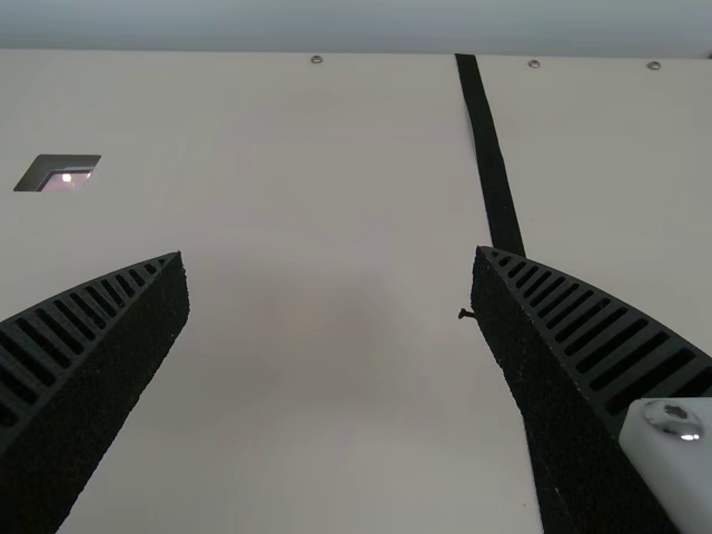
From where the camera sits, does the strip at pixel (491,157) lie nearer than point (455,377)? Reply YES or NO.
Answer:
NO
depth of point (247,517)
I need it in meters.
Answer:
0.234 m
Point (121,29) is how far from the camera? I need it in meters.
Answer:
0.560 m
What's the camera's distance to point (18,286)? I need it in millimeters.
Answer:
328 mm
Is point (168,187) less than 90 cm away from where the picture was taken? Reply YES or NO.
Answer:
YES
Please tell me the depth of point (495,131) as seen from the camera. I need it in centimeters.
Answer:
43.2 cm
